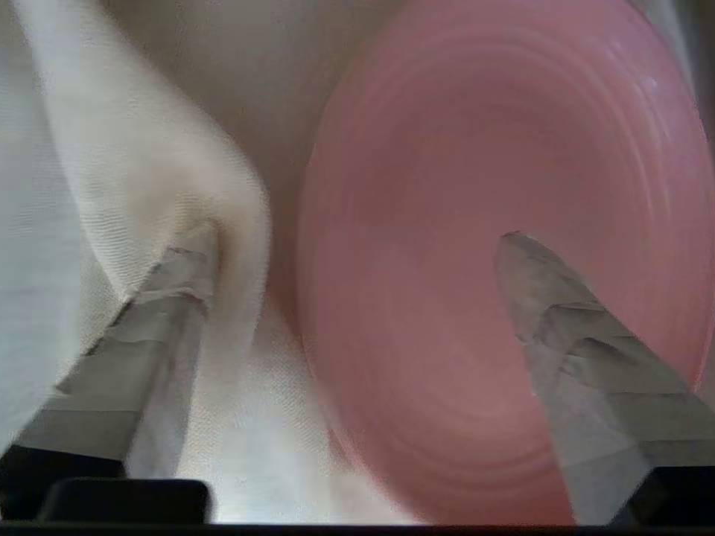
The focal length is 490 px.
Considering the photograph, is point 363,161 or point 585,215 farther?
point 585,215

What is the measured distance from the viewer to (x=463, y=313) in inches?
6.88

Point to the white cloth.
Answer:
(154,171)

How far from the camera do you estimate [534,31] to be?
173 mm

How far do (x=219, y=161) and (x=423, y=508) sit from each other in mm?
136

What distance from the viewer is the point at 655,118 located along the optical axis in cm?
20.2

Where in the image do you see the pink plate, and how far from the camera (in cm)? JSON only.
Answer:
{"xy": [447, 258], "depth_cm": 17.0}

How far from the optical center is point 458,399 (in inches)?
6.99

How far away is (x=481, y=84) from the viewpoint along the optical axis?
16.7cm

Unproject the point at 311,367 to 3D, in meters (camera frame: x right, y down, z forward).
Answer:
(-0.015, 0.031, 0.152)

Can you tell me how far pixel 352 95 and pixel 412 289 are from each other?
0.065m

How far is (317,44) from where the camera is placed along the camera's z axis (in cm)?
13.4

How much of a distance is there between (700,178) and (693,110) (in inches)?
1.14

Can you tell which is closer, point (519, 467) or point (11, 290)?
point (11, 290)

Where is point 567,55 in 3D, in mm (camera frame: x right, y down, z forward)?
(76, -77, 181)

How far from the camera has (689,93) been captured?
206 mm

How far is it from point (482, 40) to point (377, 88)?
44mm

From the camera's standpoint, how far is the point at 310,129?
5.50 inches

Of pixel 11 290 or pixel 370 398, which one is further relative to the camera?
pixel 370 398
